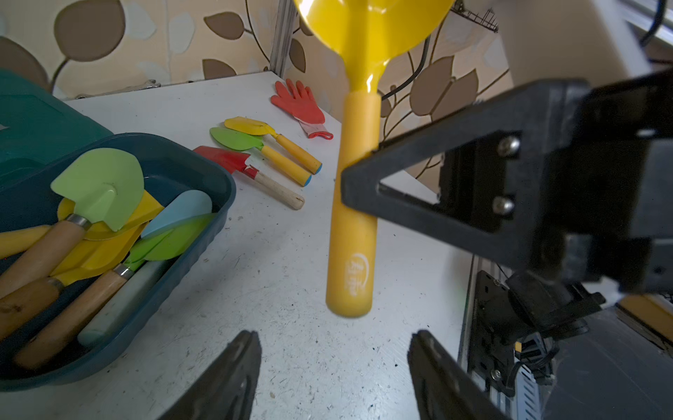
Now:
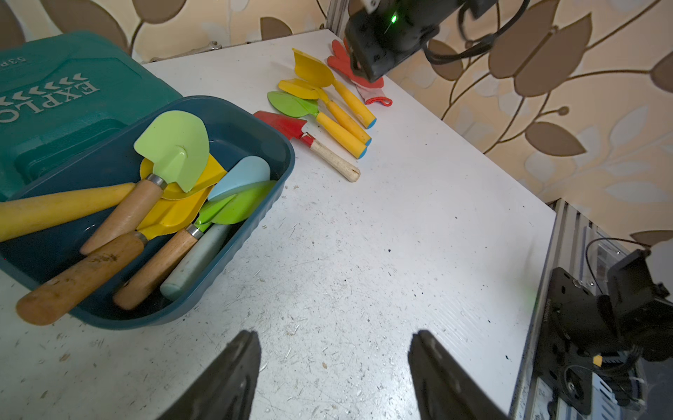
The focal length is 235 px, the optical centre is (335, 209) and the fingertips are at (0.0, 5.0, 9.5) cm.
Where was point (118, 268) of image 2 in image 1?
[24, 320]
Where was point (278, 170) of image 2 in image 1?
[220, 203]
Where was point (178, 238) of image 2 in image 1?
[104, 280]
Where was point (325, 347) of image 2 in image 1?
[273, 376]
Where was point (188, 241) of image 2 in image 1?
[116, 282]
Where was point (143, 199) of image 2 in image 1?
[59, 241]
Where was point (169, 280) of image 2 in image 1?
[90, 326]
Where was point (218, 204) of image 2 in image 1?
[152, 241]
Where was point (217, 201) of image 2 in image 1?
[152, 238]
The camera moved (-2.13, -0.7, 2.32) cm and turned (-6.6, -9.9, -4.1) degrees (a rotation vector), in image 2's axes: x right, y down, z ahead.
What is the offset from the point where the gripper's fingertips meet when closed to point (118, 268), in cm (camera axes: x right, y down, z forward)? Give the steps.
Match in image 1: (24, 320)
Lens distortion: small, but non-square pixels can throw off triangulation
Depth by eye ≈ 19.0 cm
Right of the camera ≈ -17.6 cm
Down from the camera ≈ 4.5 cm
From the fingertips = (right, down, depth) - fingertips = (-17.6, 4.5, 19.0) - (0.0, 5.0, 9.5) = (-17.6, -0.5, 9.5) cm
If I closed now, would that point be between the fingertips? no
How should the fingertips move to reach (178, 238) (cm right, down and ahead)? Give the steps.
Match in image 1: (104, 280)
Lens distortion: small
With the camera's turn undone = (104, 280) rotated by (6.6, 9.9, 4.1) degrees = (174, 231)
Parallax in y = 231 - 238 = -7 px, too small to triangulate
Depth by eye ≈ 23.6 cm
Right of the camera = (x - centre x) × depth / focal length = (178 - 335) × 23.6 / 235 = -15.8 cm
Down from the camera = (y - centre y) × depth / focal length = (238 - 209) × 23.6 / 235 = 2.9 cm
From the fingertips = (right, down, depth) - fingertips = (-15.8, 2.9, 23.6) - (0.0, 5.0, 9.5) = (-15.8, -2.1, 14.1) cm
If I closed now, would that point be between the fingertips? no
